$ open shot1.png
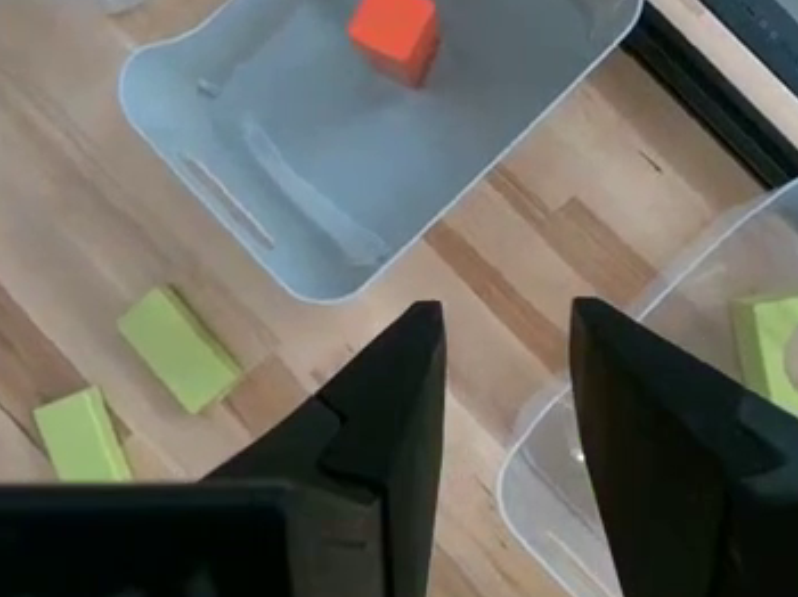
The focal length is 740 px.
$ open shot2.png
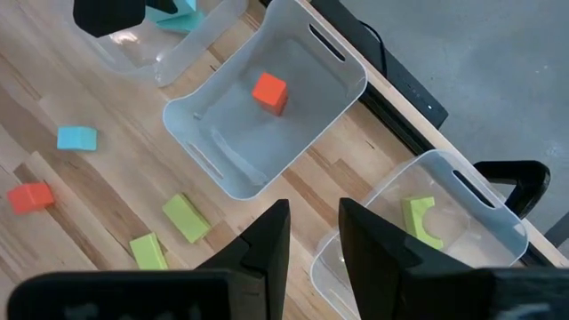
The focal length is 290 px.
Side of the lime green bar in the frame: right.
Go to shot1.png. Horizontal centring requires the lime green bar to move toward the left.
